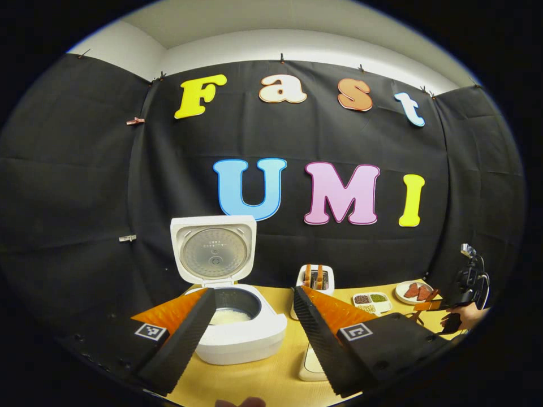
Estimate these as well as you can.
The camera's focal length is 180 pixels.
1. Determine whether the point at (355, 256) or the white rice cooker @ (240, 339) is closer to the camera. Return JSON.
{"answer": "white rice cooker @ (240, 339)"}
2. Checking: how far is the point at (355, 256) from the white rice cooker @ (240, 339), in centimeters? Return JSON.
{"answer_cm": 69.3}
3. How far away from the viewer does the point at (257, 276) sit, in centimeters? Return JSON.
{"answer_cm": 83.7}
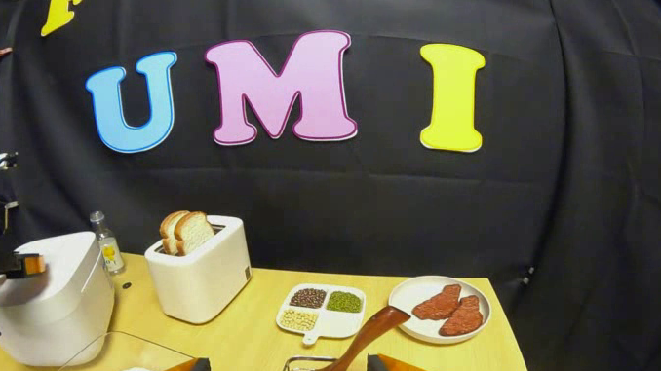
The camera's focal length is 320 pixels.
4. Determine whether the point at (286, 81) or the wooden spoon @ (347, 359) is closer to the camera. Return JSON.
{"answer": "wooden spoon @ (347, 359)"}
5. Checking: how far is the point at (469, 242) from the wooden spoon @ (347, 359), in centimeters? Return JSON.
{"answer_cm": 56.6}
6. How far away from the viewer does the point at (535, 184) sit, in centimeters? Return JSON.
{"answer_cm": 69.2}
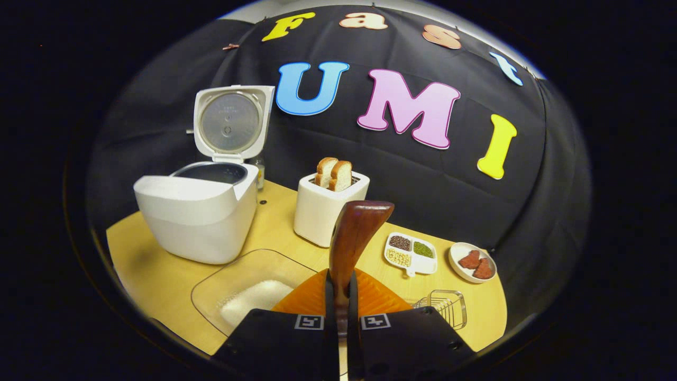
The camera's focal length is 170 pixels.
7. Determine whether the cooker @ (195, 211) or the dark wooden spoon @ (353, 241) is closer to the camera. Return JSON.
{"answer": "dark wooden spoon"}
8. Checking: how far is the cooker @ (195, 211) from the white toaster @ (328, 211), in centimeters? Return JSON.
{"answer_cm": 25.4}
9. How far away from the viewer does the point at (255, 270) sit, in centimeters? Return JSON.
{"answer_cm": 27.9}
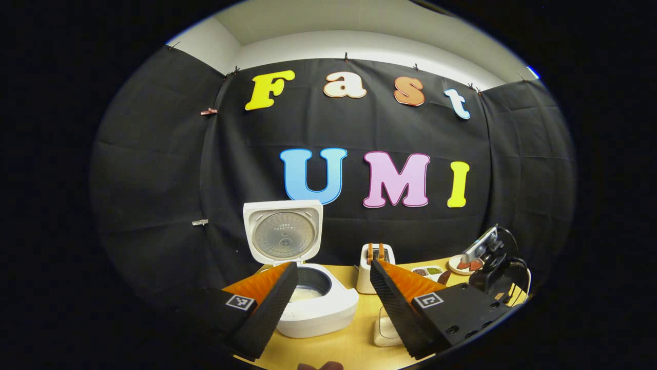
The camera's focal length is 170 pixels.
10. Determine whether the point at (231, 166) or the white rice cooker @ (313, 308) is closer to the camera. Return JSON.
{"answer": "white rice cooker @ (313, 308)"}
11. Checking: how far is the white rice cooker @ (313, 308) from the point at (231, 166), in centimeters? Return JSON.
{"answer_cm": 83.8}
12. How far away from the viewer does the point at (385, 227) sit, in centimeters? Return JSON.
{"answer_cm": 78.9}
